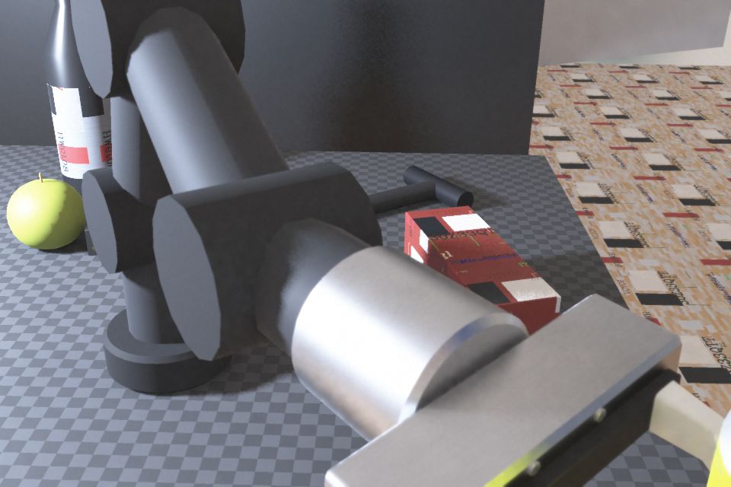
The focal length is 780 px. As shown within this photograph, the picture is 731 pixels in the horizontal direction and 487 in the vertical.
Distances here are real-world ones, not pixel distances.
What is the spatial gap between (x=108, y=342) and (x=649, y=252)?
2310 millimetres

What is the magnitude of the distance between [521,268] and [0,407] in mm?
433

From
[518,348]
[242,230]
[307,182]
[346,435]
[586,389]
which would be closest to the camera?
[586,389]

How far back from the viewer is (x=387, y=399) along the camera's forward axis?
273 mm

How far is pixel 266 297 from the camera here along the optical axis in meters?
0.334

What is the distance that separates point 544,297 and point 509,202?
0.382 metres

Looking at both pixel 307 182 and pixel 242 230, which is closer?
pixel 242 230

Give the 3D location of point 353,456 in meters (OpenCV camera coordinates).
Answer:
(-0.004, 0.068, 0.250)

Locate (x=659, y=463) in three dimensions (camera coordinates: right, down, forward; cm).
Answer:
(20.8, 15.6, 55.3)

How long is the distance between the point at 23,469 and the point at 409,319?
384mm

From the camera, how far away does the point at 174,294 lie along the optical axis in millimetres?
381

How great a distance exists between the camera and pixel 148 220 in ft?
1.847

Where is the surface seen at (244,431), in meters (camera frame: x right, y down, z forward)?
(-0.090, 0.140, 0.580)

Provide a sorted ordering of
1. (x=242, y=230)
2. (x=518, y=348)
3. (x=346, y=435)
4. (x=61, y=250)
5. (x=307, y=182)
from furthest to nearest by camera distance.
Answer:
(x=61, y=250)
(x=346, y=435)
(x=307, y=182)
(x=242, y=230)
(x=518, y=348)

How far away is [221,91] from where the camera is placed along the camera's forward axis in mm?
421

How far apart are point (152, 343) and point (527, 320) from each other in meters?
0.300

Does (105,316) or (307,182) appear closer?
(307,182)

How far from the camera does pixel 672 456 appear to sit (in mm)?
560

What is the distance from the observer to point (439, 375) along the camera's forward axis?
0.269 meters

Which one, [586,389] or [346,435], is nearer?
[586,389]

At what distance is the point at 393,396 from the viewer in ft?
0.889

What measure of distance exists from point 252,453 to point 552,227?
1.640 ft

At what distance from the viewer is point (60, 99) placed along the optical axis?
895 mm
